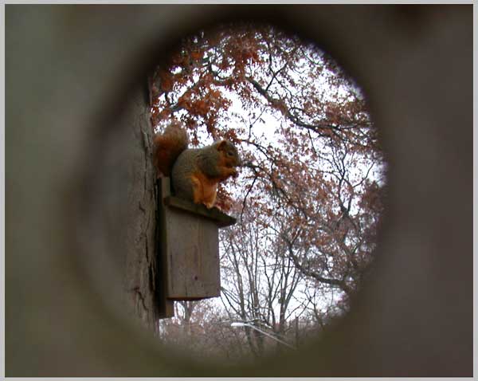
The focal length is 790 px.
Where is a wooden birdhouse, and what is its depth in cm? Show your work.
Position in the image: (188, 249)
Opposite edges: (169, 178), (190, 300)
Span in pixels = √((190 − 169)² + (300 − 178)²) = 124 px
Physical span ≈ 35.9 cm
Depth = focal length × physical span / span in pixels = 790 × 35.9 / 124 = 228.7 cm
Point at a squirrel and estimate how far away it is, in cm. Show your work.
Position in the image: (193, 164)
Opposite edges: (154, 143), (224, 180)
Span in pixels = √((224 − 154)² + (180 − 143)²) = 79 px
Physical span ≈ 24.0 cm
Depth = focal length × physical span / span in pixels = 790 × 24.0 / 79 = 240.0 cm
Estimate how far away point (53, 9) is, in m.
1.550
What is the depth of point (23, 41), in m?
1.547
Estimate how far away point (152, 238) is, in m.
2.281
